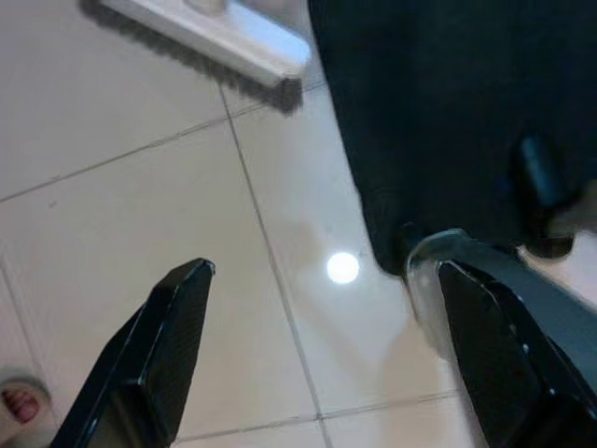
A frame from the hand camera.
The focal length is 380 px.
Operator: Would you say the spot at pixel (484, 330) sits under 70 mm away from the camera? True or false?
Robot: false
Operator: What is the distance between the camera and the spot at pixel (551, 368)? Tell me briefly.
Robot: Somewhere near 68 mm.
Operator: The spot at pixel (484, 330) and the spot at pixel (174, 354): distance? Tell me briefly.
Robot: I get 70 mm.
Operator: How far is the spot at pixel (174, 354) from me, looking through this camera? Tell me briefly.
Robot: Looks like 79 mm.
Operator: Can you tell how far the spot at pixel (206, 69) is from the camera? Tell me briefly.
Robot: The spot at pixel (206, 69) sits about 618 mm away.
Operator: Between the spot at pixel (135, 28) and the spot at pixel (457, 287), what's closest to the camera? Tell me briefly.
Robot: It looks like the spot at pixel (457, 287) is nearer.
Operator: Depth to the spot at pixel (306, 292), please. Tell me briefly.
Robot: I'd say 616 mm.
